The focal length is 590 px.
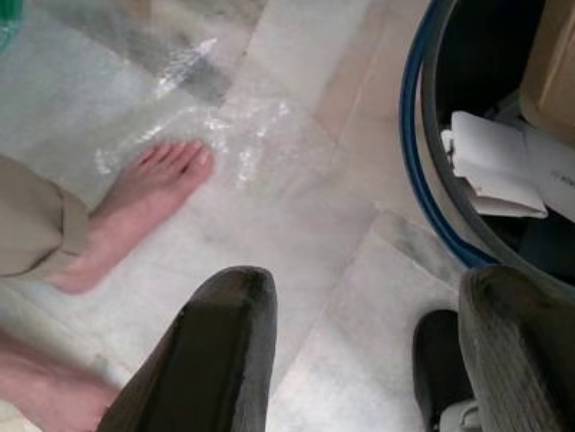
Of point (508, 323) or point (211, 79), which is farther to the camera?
point (211, 79)

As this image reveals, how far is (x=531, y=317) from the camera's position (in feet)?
0.236

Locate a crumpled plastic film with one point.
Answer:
[222, 131]

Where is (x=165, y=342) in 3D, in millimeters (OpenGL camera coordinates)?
(-15, -16, -73)

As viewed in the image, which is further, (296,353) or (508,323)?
(296,353)

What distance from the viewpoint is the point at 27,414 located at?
0.662 metres

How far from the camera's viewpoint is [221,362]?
0.220ft

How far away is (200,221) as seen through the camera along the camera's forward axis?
2.255 feet

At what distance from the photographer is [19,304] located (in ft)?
2.381

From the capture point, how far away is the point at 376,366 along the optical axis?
0.615 m

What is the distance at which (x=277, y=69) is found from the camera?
0.692 metres

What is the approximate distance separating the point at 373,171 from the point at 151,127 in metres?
0.275

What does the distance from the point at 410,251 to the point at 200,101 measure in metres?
0.307

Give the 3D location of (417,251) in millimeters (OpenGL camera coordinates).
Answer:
(142, -39, -625)

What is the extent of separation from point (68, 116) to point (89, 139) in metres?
0.045

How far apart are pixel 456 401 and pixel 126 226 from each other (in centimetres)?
39.2

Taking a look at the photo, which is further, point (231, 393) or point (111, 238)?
point (111, 238)

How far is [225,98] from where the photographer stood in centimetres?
70.2
